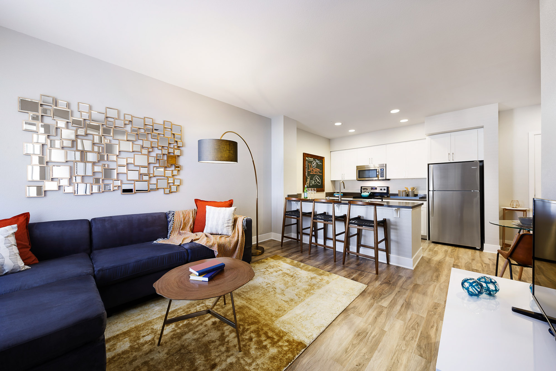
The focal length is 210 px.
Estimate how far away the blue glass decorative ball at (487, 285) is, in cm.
121.4
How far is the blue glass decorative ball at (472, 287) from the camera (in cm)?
121.5
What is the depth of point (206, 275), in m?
1.598
